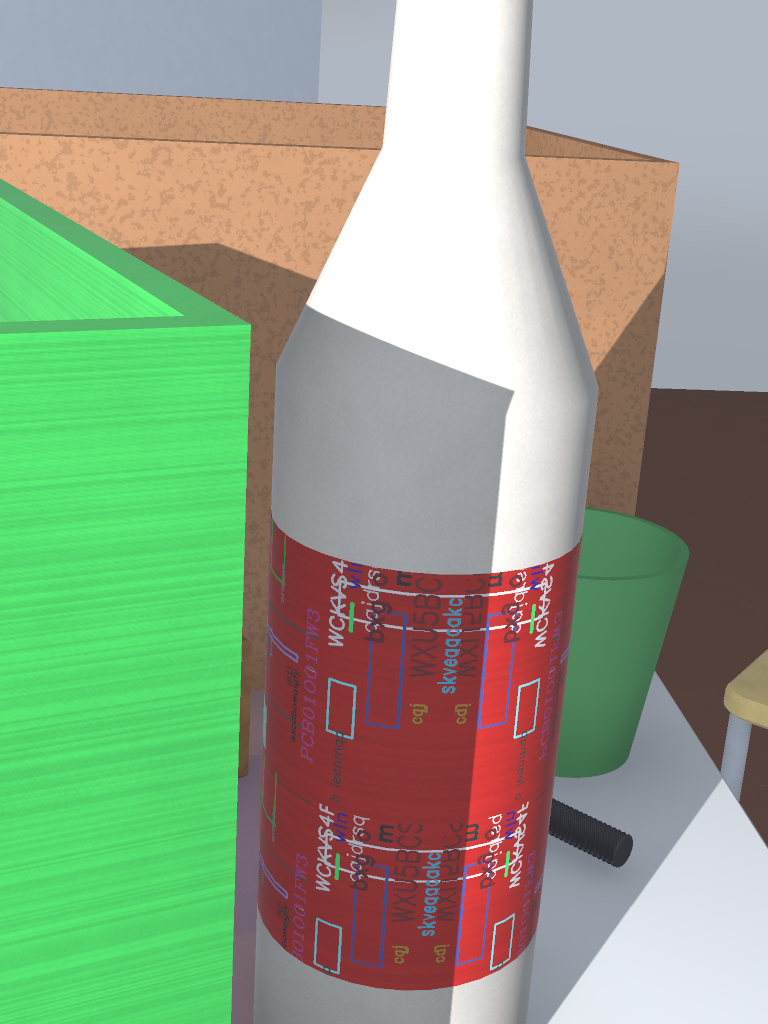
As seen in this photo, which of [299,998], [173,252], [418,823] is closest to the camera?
[418,823]

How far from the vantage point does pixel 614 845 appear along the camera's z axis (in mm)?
457

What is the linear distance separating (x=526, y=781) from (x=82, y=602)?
0.523 feet

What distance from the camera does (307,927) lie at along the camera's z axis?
0.342 meters

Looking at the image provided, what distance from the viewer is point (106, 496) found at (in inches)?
7.89

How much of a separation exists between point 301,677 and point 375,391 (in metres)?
0.073

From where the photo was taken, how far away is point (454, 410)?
291 millimetres

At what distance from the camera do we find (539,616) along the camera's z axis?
1.040 feet

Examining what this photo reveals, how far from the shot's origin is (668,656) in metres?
2.893

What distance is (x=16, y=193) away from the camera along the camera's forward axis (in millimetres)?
327

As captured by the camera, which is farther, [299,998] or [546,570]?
[299,998]

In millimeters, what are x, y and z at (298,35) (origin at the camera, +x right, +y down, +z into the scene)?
(-344, -1917, 5557)

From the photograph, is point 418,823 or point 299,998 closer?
point 418,823

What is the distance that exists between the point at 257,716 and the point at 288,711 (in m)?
0.225

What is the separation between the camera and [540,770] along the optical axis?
13.27 inches

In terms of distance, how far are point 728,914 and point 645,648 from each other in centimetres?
10.1

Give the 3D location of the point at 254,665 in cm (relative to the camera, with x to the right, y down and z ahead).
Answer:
(-5.3, 6.3, 57.0)

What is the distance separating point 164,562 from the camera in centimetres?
20.8

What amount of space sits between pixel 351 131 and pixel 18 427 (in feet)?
2.093

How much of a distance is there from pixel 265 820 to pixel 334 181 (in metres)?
0.256

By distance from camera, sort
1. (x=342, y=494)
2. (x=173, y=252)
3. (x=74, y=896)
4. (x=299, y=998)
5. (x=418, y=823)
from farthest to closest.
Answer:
1. (x=173, y=252)
2. (x=299, y=998)
3. (x=418, y=823)
4. (x=342, y=494)
5. (x=74, y=896)

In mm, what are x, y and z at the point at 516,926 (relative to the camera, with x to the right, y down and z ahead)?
(33, 105, 348)

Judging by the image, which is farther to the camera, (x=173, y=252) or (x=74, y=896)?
(x=173, y=252)
